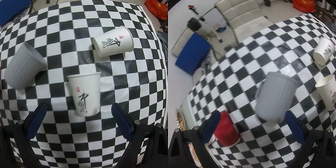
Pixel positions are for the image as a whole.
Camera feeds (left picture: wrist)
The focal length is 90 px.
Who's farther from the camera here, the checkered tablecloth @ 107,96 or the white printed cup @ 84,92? checkered tablecloth
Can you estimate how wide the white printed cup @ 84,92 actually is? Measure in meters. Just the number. 0.058
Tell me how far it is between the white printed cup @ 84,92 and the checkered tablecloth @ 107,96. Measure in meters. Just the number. 0.093
